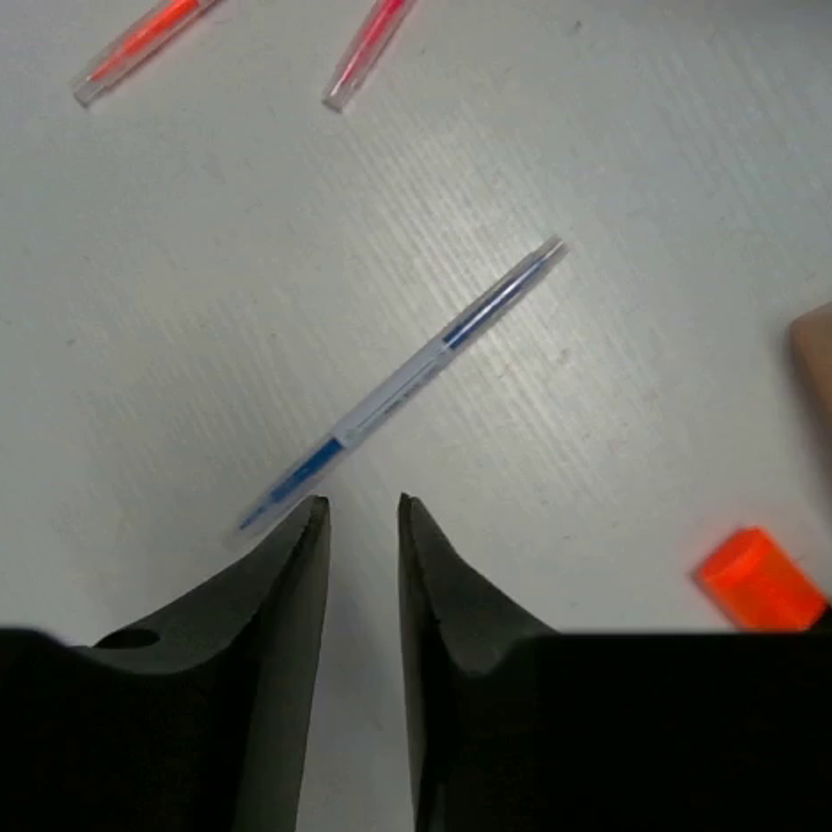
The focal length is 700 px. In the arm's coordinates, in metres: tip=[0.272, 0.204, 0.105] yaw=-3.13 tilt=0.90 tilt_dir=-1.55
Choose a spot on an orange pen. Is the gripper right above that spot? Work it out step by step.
Orange pen: at (153, 31)
Where the gripper would land: (378, 487)
Error right in the picture ≈ -0.079 m
Error up in the picture ≈ 0.158 m
Picture right, in the arm's axes = (cos(yaw), sin(yaw)) = (cos(-3.13), sin(-3.13)) = (-1.000, -0.012)
Picture up, in the arm's axes = (-sin(yaw), cos(yaw)) = (0.012, -1.000)
Move = error right × picture right + error up × picture up = -0.079 × (-1.000, -0.012) + 0.158 × (0.012, -1.000) = (0.081, -0.157) m
Target = tip + move = (0.272, 0.204) + (0.081, -0.157) = (0.353, 0.047) m
Distance to move = √(0.081² + (-0.157)²) = 0.177 m
Lined up (within 0.02 m)? 0.177 ≥ 0.02, so no
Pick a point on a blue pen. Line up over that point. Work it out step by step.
Blue pen: at (424, 364)
Where the gripper would land: (378, 487)
Error right in the picture ≈ 0.016 m
Error up in the picture ≈ 0.043 m
Picture right, in the arm's axes = (cos(yaw), sin(yaw)) = (cos(-3.13), sin(-3.13)) = (-1.000, -0.012)
Picture up, in the arm's axes = (-sin(yaw), cos(yaw)) = (0.012, -1.000)
Move = error right × picture right + error up × picture up = 0.016 × (-1.000, -0.012) + 0.043 × (0.012, -1.000) = (-0.015, -0.043) m
Target = tip + move = (0.272, 0.204) + (-0.015, -0.043) = (0.257, 0.161) m
Distance to move = √((-0.015)² + (-0.043)²) = 0.046 m
Lined up before the move (within 0.02 m)? 0.046 ≥ 0.02, so no
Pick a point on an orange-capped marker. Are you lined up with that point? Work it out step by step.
Orange-capped marker: at (749, 575)
Where the gripper would land: (378, 487)
Error right in the picture ≈ 0.123 m
Error up in the picture ≈ -0.027 m
Picture right, in the arm's axes = (cos(yaw), sin(yaw)) = (cos(-3.13), sin(-3.13)) = (-1.000, -0.012)
Picture up, in the arm's axes = (-sin(yaw), cos(yaw)) = (0.012, -1.000)
Move = error right × picture right + error up × picture up = 0.123 × (-1.000, -0.012) + (-0.027) × (0.012, -1.000) = (-0.123, 0.026) m
Target = tip + move = (0.272, 0.204) + (-0.123, 0.026) = (0.149, 0.230) m
Distance to move = √((-0.123)² + 0.026²) = 0.126 m
Lined up (within 0.02 m)? 0.126 ≥ 0.02, so no
